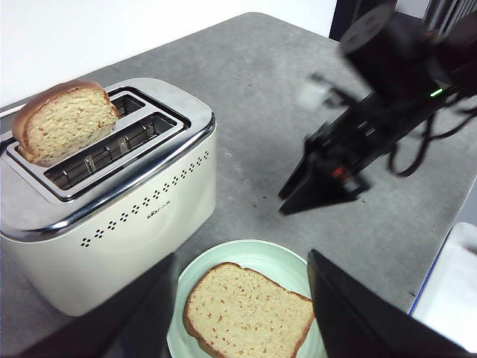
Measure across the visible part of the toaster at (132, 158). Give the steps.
Actual span ≈ 25.3 cm
Edge pixels: (5, 250), (207, 105)
Span in pixels = √((207 - 5)² + (250 - 105)²) = 249 px
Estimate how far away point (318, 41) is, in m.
1.01
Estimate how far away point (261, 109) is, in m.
0.74
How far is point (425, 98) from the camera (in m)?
0.34
